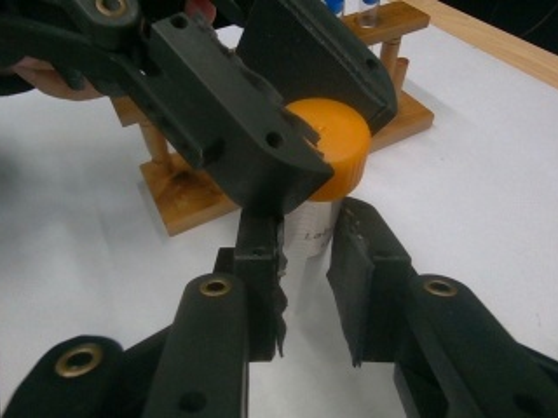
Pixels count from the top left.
The depth of the spot at [537, 26] is 127.8cm.
The estimated distance from the spot at [206, 223] to the spot at [475, 162] is 21.7cm.
The camera sees the spot at [208, 289] at a depth of 6.8cm.
Looking at the spot at [206, 223] and the spot at [49, 316], what sits nearer the lens is the spot at [49, 316].
The estimated depth of the spot at [539, 161] from the camera is 30.6cm.
Out of the spot at [135, 295] and the spot at [475, 162], the one further from the camera is the spot at [475, 162].
